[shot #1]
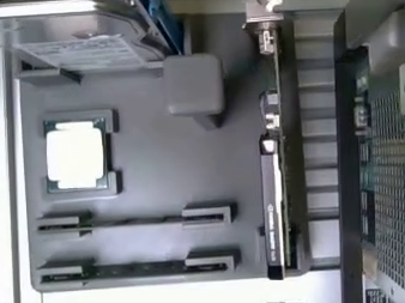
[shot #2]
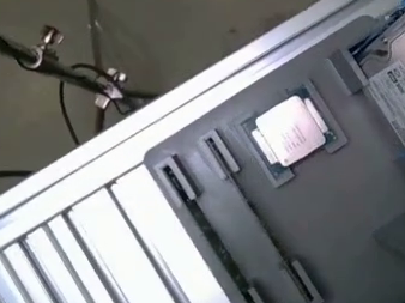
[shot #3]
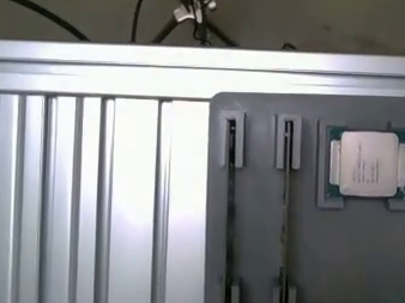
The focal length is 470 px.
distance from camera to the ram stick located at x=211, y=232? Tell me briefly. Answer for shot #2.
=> Roughly 34.5 centimetres from the viewpoint.
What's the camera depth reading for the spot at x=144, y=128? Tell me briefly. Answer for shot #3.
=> Depth: 33.2 centimetres.
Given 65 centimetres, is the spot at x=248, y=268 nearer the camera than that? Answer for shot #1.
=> Yes
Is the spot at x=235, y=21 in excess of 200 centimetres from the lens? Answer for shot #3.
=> No
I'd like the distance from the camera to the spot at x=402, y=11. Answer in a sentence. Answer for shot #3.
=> It's about 113.7 centimetres away.
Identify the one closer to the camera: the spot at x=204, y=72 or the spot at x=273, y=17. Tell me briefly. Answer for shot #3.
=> the spot at x=204, y=72
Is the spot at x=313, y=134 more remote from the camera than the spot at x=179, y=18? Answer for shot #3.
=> No
